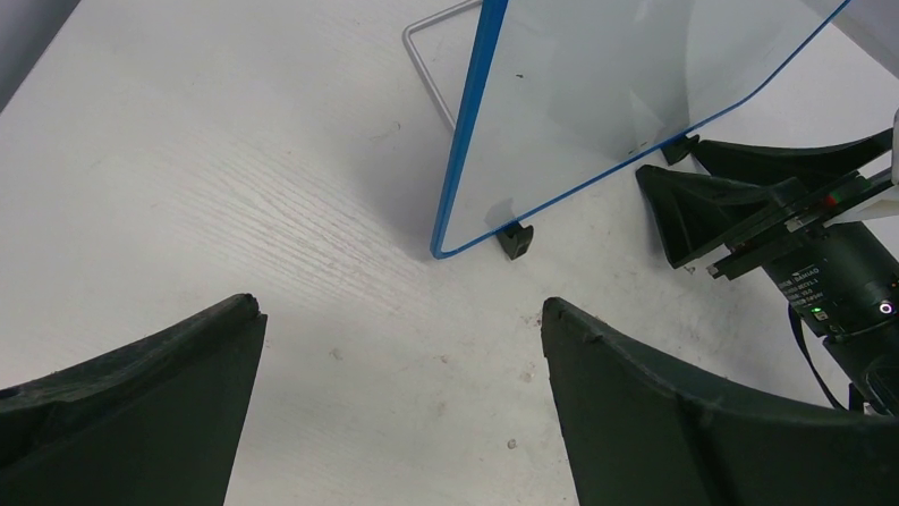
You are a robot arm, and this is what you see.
Report fingertip-to-blue strip at (x=493, y=5) range. I need it in centimetres.
9.2 centimetres

distance from fingertips to the whiteboard at (x=624, y=56)? I need it in centimetres.
15.2 centimetres

